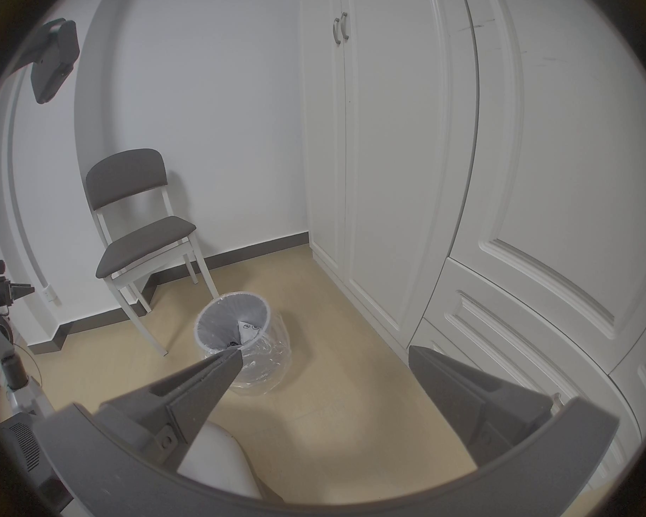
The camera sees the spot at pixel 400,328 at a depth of 527 mm.
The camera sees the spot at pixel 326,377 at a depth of 547 mm.
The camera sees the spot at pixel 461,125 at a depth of 221 mm.
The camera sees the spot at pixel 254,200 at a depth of 1038 mm.
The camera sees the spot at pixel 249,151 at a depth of 889 mm.
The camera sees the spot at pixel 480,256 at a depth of 265 mm.
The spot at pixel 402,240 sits 439 mm from the camera.
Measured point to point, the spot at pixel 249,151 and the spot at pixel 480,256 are 1104 mm apart.
